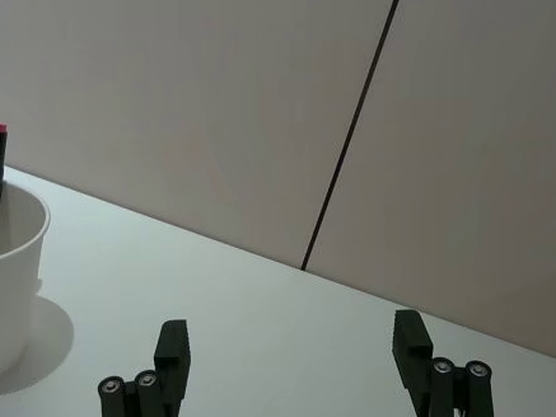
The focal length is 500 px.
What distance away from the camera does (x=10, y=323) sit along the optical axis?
0.35 meters

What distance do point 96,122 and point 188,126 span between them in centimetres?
10.9

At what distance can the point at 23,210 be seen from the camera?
35.2 centimetres

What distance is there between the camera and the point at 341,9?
0.44 meters

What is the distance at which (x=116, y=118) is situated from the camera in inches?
21.42

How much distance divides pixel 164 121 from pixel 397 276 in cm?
30.7

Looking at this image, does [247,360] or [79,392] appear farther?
[247,360]

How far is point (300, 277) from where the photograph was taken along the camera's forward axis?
556 millimetres

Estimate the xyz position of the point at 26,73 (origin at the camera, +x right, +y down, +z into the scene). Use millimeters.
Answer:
(-275, -148, 539)

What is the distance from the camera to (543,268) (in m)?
0.52

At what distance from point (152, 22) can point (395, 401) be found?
16.95 inches

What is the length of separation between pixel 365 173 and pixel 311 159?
58 millimetres

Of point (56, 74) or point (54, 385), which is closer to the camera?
point (54, 385)

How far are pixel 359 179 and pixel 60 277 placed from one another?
305 millimetres

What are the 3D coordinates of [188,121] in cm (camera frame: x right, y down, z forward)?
(-9.4, -9.3, 52.8)

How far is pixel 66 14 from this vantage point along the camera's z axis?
49.8 centimetres

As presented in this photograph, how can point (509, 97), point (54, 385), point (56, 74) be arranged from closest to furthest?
1. point (54, 385)
2. point (509, 97)
3. point (56, 74)

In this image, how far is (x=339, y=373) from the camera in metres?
0.47

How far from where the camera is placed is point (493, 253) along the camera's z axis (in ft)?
1.71

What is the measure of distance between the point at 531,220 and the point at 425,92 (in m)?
0.17

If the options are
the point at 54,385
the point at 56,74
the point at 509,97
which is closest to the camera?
the point at 54,385

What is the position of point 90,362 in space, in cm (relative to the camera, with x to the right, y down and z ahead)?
(-14.8, 12.2, 40.2)

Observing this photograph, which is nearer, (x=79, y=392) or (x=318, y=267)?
(x=79, y=392)
